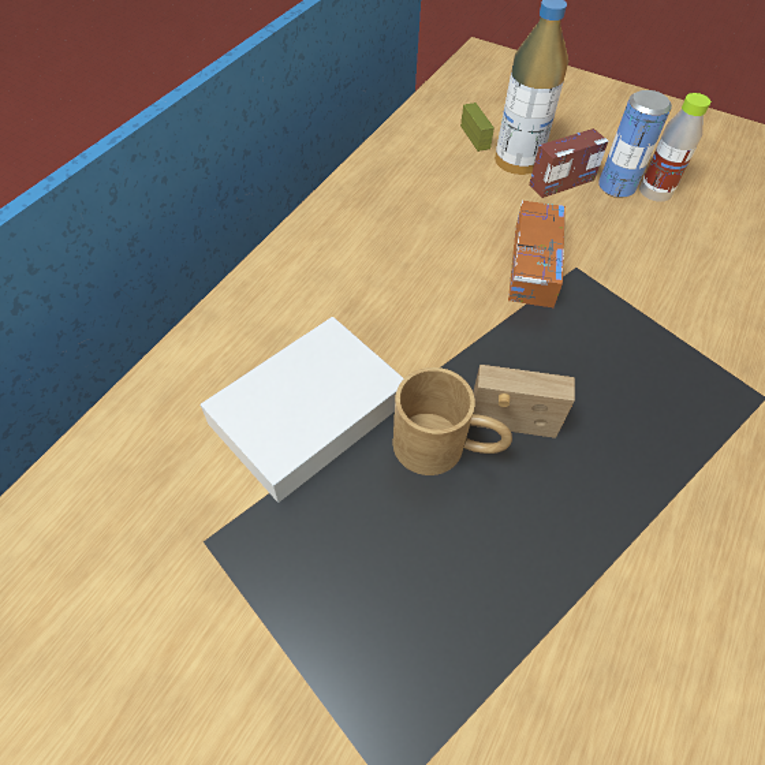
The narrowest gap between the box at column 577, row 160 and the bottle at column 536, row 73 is 2.1 cm.
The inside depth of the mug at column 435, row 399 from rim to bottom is 7.7 cm.
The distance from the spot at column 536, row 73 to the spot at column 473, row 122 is 15.2 cm.
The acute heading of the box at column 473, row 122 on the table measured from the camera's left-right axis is 72 degrees.
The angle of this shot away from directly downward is 35 degrees.
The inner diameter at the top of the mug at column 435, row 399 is 6.6 cm.
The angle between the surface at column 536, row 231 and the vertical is 90 degrees.
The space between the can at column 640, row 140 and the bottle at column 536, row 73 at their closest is 8.6 cm.
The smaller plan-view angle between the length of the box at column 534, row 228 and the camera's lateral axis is 79 degrees.
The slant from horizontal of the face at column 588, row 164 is 90 degrees.
